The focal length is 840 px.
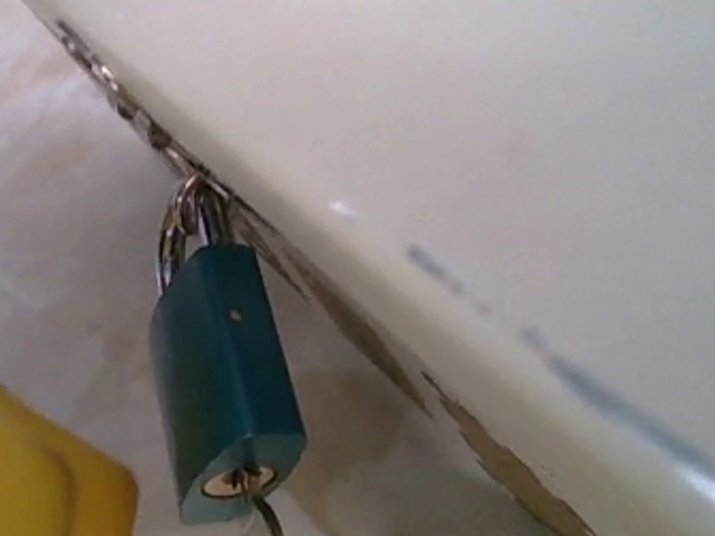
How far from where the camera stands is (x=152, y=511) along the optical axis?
0.475 feet

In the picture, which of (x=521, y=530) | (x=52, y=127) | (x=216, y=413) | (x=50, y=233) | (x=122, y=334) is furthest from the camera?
(x=52, y=127)

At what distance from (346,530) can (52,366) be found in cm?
8.8

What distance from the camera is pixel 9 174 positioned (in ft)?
0.820

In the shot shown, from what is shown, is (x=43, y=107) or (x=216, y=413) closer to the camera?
(x=216, y=413)

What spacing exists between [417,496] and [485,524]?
11 millimetres

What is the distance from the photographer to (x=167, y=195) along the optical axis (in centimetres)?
20.5

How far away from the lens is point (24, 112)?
0.896 ft

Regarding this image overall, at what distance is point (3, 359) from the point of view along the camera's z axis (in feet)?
0.629

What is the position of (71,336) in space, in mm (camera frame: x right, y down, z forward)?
(-65, 16, 186)

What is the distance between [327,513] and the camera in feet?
0.431

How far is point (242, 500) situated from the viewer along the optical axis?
9.4 cm

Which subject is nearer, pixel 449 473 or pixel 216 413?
pixel 216 413

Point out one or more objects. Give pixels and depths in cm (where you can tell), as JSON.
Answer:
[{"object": "padlock", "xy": [223, 376], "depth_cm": 8.8}, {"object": "cream box", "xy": [532, 5]}, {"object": "key", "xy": [276, 532], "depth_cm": 8.8}]

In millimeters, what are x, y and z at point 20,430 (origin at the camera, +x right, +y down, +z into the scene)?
(-25, 12, 61)

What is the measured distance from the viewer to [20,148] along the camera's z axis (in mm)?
259

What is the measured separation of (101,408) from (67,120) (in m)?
0.122

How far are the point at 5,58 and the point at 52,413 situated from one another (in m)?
0.193
